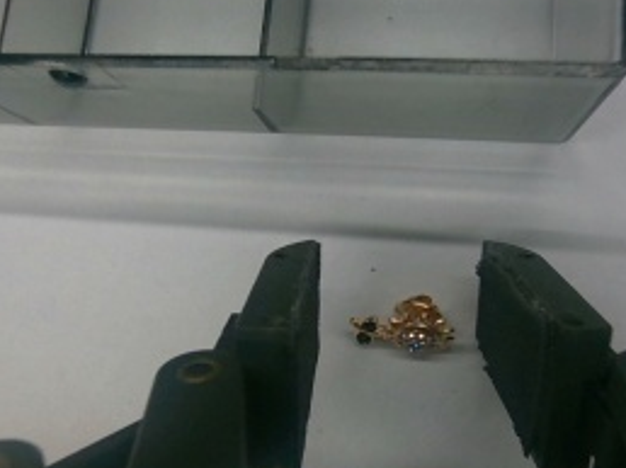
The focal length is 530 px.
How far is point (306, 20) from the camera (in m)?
0.13
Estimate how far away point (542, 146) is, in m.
0.12
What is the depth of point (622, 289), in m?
0.11
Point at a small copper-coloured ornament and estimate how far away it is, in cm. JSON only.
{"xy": [416, 330], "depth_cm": 11.3}
